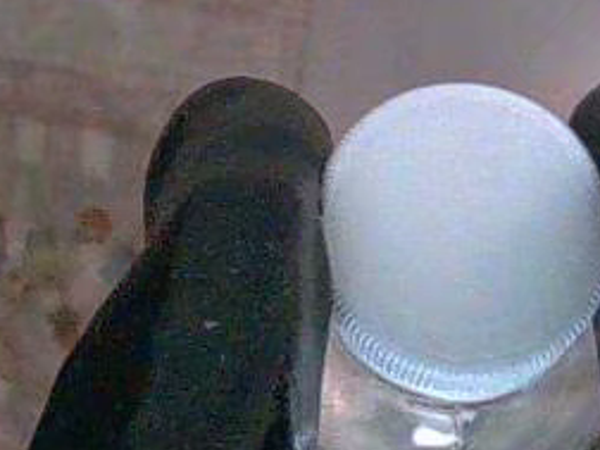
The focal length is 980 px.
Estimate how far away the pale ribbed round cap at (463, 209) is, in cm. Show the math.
True size ≈ 2.9 cm
Opposite edges: (448, 83), (487, 398)
Size in pixels = √((487 - 448)² + (398 - 83)²) = 317 px
Distance = focal length × true size / size in pixels = 980 × 2.9 / 317 = 9.0 cm
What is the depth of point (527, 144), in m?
0.089
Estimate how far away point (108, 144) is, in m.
0.698
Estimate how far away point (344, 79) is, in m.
0.677
